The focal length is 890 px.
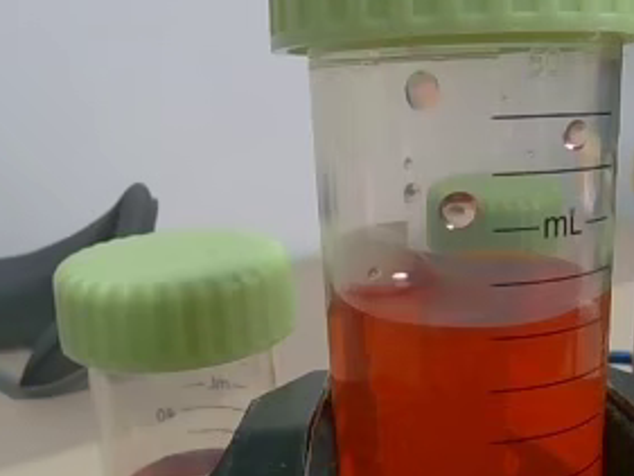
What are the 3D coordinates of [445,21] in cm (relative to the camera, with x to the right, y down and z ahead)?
(0.9, -1.6, 6.6)

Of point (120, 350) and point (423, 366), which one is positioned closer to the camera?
point (423, 366)

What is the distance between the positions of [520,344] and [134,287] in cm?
6.6

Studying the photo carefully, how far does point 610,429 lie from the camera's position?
0.260ft

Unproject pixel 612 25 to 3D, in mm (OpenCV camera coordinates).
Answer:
(22, -16, 67)

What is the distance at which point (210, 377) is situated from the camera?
12.9cm

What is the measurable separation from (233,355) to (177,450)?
0.056ft

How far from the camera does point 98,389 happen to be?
0.130 meters

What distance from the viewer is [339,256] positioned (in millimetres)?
80

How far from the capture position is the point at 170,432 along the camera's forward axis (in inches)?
5.11

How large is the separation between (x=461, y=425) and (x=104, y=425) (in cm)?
7.4

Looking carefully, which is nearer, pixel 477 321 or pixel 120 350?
pixel 477 321

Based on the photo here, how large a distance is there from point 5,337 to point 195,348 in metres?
0.368

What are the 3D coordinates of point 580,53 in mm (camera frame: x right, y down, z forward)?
(21, -15, 71)

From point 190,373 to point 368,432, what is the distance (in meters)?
0.054

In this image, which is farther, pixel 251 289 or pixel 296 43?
pixel 251 289

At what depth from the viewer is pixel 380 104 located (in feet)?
0.242

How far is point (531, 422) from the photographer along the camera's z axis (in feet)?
0.239

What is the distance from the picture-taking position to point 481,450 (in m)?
0.073

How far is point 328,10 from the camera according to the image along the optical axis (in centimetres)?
7.0
